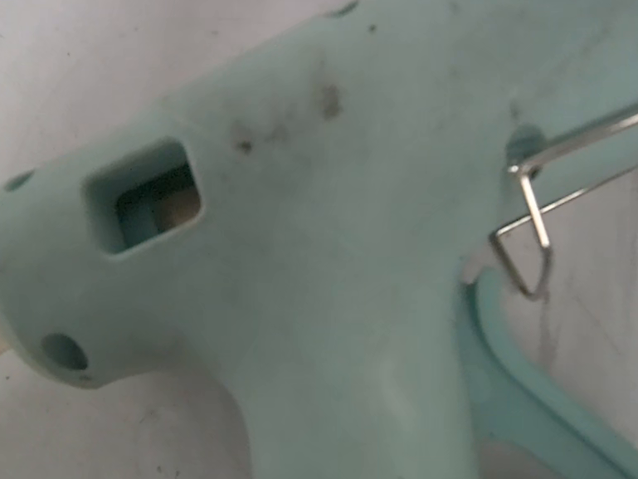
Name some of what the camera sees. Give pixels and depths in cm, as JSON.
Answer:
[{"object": "mint hot melt glue gun", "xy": [367, 202], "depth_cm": 7.8}]

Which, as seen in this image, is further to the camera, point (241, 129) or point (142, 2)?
point (142, 2)

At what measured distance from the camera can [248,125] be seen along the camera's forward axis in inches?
3.13

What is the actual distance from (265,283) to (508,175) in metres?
0.037

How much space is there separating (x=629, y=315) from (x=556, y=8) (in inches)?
1.90

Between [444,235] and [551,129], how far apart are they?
2.1 centimetres

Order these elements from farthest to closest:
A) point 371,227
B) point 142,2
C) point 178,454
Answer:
point 142,2, point 178,454, point 371,227

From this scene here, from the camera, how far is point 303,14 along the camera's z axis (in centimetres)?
11.9

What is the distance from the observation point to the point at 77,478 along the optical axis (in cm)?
10.4

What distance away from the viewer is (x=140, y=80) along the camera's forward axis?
12.5 cm

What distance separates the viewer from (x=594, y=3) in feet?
0.271

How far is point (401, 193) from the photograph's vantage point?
0.078m

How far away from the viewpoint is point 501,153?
0.264 ft

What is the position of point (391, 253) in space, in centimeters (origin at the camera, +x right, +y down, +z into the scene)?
(1.0, 0.2, 7.7)

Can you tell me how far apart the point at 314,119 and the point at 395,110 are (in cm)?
1.1

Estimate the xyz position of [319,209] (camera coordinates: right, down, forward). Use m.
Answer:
(0.000, -0.004, 0.078)

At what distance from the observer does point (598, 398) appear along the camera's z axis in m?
0.094
